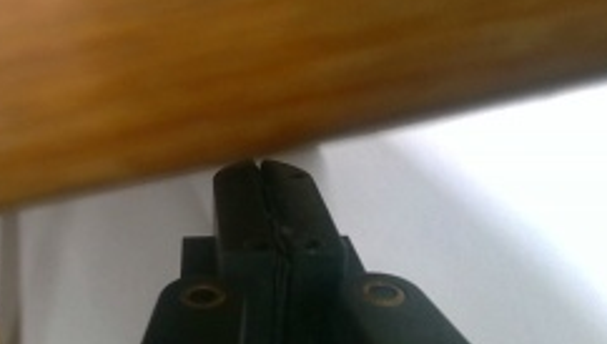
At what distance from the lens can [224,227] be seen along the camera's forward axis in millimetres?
84

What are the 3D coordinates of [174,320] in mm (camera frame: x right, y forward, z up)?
(-16, 67, -18)

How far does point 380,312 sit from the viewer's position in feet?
0.236

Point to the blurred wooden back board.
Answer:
[58, 26]

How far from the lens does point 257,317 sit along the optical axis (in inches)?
3.16

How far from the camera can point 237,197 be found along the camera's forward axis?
0.094 metres

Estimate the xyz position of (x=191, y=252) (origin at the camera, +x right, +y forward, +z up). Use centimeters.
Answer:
(-1.9, 9.1, -1.4)

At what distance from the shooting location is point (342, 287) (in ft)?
0.253

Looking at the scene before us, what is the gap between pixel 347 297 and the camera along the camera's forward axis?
2.95 inches

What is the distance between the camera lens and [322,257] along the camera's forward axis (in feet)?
0.262

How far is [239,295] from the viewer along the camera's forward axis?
7.2cm
